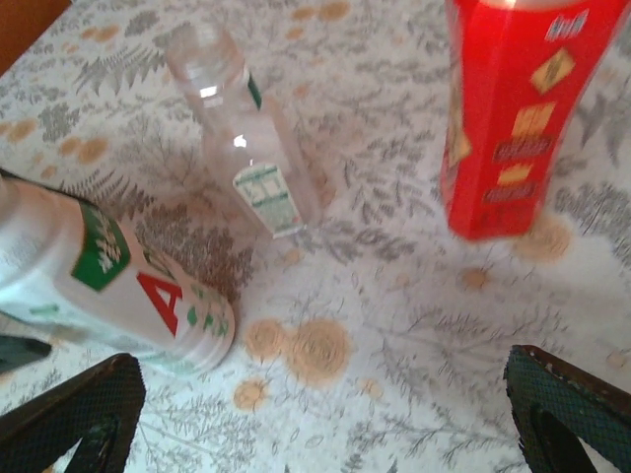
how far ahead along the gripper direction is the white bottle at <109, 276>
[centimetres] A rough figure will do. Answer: 7 centimetres
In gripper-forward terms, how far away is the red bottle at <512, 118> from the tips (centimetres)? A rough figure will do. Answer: 11 centimetres
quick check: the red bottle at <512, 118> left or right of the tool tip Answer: right
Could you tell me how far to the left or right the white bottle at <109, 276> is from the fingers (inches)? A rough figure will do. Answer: left by 4 inches
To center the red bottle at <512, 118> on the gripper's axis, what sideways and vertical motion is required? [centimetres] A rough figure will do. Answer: right by 9 centimetres and up by 4 centimetres
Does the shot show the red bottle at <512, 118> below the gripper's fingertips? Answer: no
